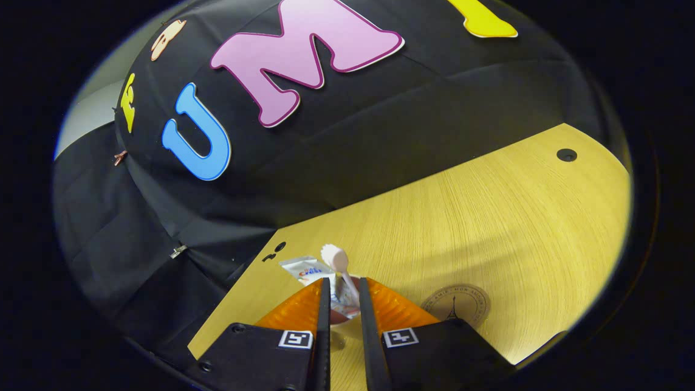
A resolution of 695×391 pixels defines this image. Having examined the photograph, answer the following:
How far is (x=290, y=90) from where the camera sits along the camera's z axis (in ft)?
1.129

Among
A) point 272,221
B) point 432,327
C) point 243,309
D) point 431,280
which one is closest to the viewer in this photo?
point 432,327

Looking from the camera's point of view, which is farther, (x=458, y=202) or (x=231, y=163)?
(x=231, y=163)

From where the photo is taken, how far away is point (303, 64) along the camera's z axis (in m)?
0.301

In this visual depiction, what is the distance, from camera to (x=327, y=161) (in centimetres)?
46.9

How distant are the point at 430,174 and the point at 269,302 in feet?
1.693

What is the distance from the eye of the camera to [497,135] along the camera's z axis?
33.5 centimetres

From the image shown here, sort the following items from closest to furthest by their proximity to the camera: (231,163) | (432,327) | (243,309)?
(432,327) → (243,309) → (231,163)

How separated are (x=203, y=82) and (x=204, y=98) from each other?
55 millimetres

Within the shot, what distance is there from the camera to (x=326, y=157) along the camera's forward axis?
0.460 meters

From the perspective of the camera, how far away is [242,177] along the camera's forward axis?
21.35 inches

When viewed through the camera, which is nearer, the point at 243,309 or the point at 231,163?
the point at 243,309

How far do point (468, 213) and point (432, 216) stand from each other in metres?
0.071

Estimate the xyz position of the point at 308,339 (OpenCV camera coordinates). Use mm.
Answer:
(-15, 69, 61)

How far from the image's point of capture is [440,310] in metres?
0.171

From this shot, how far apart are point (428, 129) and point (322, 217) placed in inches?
17.36

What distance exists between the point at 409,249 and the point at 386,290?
19.5 centimetres

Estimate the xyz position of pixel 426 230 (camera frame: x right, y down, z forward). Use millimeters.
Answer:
(136, 68, 311)

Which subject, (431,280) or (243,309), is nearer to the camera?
(431,280)

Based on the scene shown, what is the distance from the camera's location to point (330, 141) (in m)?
0.429

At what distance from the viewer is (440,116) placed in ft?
1.133

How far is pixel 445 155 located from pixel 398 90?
0.647 feet

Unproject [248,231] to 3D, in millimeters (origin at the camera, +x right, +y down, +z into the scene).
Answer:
(-430, 182, 764)
